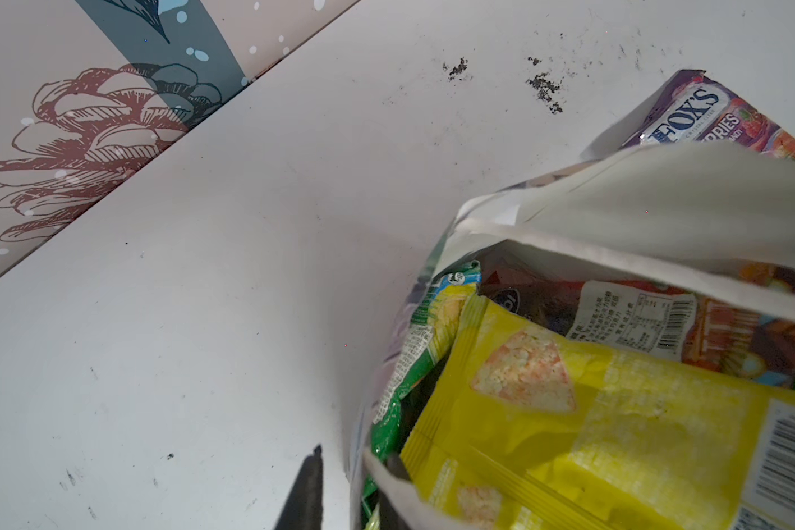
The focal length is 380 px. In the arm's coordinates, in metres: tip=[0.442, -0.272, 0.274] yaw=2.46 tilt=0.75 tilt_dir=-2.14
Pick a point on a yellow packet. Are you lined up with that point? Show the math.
Yellow packet: at (716, 480)
Going straight down, the gripper lands at: (365, 427)
Gap right in the image: about 0.115 m
Gap up in the image: about -0.010 m
Image right, in the arm's axes = (cos(yaw), sin(yaw)) = (cos(2.46), sin(2.46)) = (-0.777, 0.630)
Image up, in the arm's axes = (-sin(yaw), cos(yaw)) = (-0.630, -0.777)
Move = gap right * image right + gap up * image up = 0.115 * (-0.777, 0.630) + (-0.010) * (-0.630, -0.777) = (-0.083, 0.080) m
New position = tip + move = (0.442, -0.272) + (-0.083, 0.080) = (0.359, -0.192) m
Length of the move = sqrt((-0.083)^2 + 0.080^2) = 0.115 m
Lined up (within 0.02 m)? 0.115 >= 0.02, so no
